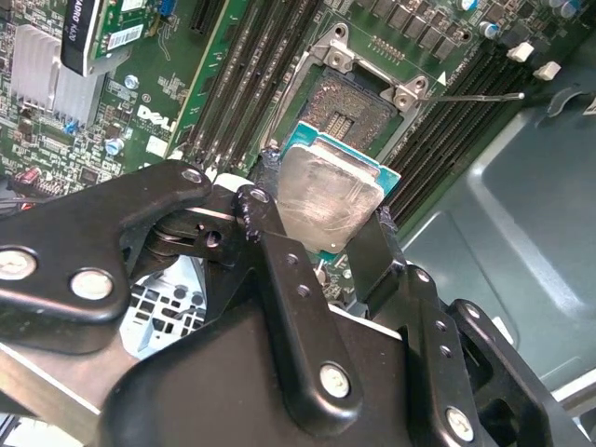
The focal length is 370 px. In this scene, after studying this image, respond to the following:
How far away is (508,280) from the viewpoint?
7.22 inches

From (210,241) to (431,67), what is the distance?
17.2cm

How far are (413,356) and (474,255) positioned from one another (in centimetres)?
14.8

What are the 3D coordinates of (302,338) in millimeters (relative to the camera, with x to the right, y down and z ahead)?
(1, 21, 66)

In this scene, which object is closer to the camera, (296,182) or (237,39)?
(296,182)

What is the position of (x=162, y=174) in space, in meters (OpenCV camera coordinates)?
(-0.035, -0.012, 0.097)

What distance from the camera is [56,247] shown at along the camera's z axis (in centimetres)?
6.2

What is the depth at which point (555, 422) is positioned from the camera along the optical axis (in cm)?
8.3

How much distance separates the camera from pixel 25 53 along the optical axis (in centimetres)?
19.9

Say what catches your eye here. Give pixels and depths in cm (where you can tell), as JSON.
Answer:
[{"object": "thin silver wire lever", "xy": [475, 98]}, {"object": "cpu", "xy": [330, 200], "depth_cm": 14.5}]

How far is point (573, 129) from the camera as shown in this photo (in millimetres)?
190

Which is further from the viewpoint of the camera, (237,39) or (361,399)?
(237,39)

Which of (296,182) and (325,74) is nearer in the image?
(296,182)

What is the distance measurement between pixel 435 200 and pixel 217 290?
0.200 m

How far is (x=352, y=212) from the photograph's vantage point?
0.148 metres

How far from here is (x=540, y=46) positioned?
198 mm

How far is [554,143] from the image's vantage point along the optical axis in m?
0.197

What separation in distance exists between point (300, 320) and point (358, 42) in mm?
181
